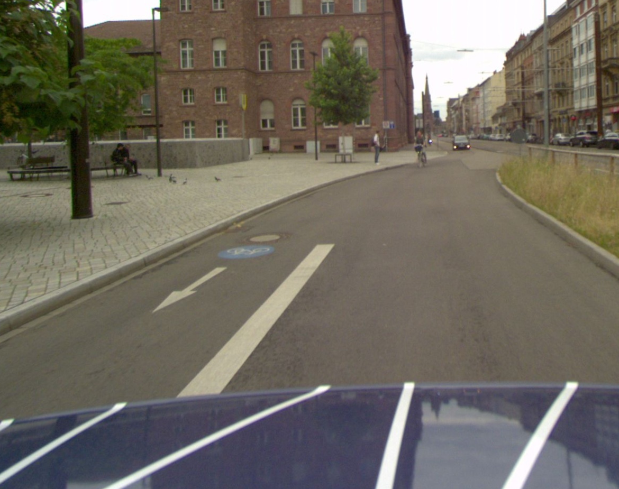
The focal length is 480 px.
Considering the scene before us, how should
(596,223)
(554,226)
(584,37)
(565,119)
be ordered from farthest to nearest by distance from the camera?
(565,119) > (584,37) > (554,226) > (596,223)

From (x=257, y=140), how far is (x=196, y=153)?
15.5 metres

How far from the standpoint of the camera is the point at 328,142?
41.7 meters

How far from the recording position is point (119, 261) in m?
7.30

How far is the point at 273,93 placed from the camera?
4190 centimetres

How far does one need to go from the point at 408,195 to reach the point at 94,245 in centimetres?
779

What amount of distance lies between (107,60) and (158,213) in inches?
432

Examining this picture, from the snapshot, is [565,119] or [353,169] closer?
[353,169]

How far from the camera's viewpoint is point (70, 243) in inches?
348

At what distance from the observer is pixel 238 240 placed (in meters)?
8.80

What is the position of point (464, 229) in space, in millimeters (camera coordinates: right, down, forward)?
(2665, -210, 8014)

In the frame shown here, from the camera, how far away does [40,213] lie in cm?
1331

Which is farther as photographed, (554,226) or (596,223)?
(554,226)

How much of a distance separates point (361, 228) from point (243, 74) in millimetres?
33911

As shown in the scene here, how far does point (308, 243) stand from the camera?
8.01 m

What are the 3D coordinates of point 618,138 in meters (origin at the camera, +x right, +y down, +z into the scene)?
(24.21, -7.82, 33.16)

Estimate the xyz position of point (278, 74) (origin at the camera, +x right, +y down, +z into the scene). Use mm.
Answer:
(-2648, -14730, 41433)

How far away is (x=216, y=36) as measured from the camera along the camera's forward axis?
39.4 m

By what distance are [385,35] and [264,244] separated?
3558cm

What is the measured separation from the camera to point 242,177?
22514 millimetres

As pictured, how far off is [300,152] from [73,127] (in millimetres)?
33543

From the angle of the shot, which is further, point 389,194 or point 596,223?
point 389,194

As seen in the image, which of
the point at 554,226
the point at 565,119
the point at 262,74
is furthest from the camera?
the point at 565,119
